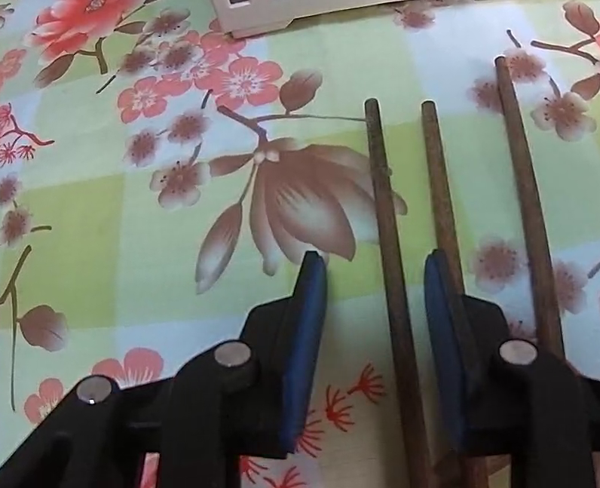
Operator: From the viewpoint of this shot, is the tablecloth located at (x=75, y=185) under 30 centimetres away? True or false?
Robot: true
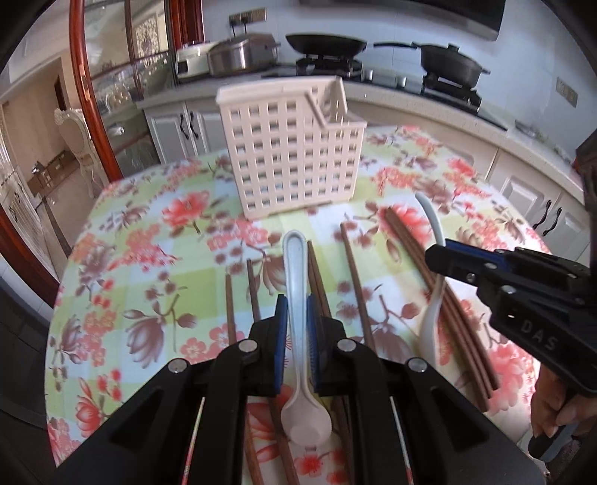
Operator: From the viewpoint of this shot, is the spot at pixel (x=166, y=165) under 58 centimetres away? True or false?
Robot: true
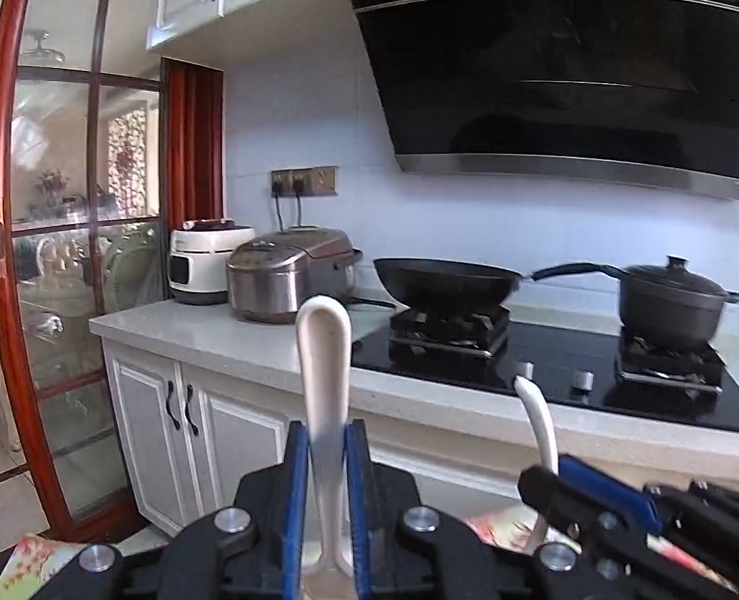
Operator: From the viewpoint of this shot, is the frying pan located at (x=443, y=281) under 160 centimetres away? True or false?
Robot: true
